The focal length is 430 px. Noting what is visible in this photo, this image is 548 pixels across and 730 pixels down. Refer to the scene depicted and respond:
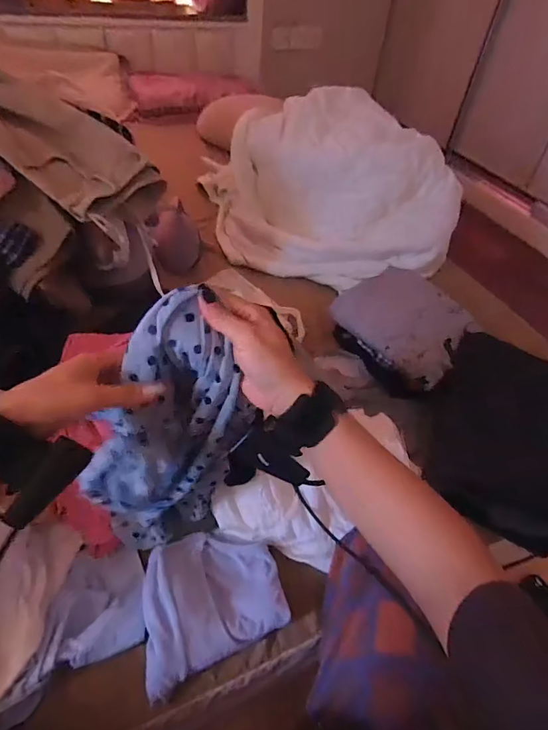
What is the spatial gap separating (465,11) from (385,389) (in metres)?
1.763

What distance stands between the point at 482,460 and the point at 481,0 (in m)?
1.825

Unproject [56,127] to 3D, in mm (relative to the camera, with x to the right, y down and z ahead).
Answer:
(-360, -393, 710)

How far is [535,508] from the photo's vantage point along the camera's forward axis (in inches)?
25.52

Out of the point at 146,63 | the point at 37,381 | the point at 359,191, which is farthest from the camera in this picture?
the point at 146,63

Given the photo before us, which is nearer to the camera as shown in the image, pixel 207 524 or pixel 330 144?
pixel 207 524

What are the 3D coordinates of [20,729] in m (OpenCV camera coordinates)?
(-0.268, 0.386, 0.454)

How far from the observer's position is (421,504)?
1.084 feet

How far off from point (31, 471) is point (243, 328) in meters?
0.193

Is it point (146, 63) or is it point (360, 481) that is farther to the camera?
point (146, 63)

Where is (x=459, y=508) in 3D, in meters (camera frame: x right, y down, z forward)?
(0.304, 0.236, 0.705)

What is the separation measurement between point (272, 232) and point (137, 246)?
375 mm

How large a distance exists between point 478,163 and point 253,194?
126.8 cm

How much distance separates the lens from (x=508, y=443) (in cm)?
67.6

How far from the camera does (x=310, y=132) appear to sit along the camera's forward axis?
3.376 ft

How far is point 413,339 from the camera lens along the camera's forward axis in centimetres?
76.1

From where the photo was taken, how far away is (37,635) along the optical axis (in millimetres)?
490

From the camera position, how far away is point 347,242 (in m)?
1.002

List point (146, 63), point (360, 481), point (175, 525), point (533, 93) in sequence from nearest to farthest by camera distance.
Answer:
point (360, 481), point (175, 525), point (533, 93), point (146, 63)

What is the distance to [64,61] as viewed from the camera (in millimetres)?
1713

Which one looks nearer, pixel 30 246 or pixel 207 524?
pixel 207 524

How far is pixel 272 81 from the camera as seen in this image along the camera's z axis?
2178 millimetres

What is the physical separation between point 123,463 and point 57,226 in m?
0.483
